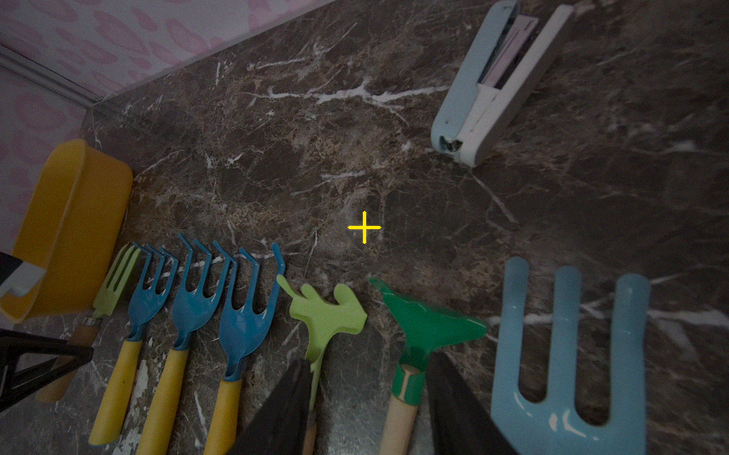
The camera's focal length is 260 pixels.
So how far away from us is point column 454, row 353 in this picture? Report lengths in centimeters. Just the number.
16.9
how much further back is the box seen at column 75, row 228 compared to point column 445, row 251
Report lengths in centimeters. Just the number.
15.4
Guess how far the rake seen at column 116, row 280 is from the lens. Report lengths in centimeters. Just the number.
34.8
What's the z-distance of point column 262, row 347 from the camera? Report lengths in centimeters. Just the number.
23.7
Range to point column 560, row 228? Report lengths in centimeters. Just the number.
15.9
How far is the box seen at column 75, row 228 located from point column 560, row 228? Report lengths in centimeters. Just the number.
53.6
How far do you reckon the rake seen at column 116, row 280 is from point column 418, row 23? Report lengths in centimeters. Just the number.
47.2
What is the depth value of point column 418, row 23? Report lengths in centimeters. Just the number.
23.7
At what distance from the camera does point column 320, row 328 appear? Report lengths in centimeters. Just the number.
21.0
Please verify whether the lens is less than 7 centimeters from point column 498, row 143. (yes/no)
No
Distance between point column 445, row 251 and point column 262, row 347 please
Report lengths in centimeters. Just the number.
18.4
